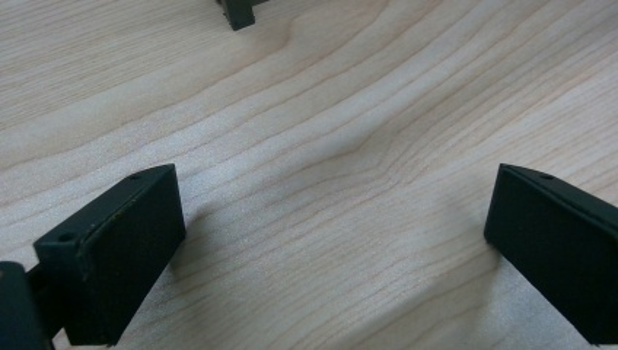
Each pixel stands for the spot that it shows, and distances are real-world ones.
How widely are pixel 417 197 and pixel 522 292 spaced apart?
52 mm

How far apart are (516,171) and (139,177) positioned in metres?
0.105

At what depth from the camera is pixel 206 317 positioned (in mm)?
115

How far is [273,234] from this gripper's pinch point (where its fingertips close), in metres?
0.037

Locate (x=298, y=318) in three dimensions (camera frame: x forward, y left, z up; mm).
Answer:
(115, 4, -52)

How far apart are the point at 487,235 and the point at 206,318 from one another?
0.113 metres

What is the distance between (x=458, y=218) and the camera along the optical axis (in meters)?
0.133

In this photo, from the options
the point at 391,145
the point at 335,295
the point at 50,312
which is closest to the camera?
the point at 50,312

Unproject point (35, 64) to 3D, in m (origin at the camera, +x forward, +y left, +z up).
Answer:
(0.167, 0.146, 0.059)

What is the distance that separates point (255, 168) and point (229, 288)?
5.1 centimetres

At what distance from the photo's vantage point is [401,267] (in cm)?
12.4

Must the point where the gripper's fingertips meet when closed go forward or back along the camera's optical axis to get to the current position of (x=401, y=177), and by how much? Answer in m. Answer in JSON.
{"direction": "forward", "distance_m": 0.029}

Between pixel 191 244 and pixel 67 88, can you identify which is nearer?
pixel 191 244

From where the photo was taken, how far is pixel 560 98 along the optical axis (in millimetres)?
161

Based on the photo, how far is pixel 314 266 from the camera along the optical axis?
124mm

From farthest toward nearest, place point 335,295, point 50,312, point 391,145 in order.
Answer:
1. point 391,145
2. point 335,295
3. point 50,312

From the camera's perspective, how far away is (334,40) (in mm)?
177

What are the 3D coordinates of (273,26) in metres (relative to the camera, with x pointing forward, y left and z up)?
(0.181, 0.021, 0.085)

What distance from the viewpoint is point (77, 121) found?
0.498 feet

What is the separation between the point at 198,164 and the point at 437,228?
0.107 m

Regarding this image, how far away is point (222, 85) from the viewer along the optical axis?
162 millimetres

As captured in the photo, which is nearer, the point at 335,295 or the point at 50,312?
the point at 50,312

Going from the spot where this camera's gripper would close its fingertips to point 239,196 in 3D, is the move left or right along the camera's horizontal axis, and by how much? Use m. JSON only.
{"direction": "left", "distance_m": 0.040}

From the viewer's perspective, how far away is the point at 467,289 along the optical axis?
12.0 cm

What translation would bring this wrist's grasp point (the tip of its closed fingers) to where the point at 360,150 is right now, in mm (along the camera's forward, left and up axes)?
(35, -14, 13)

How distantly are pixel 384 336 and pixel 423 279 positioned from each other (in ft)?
0.086
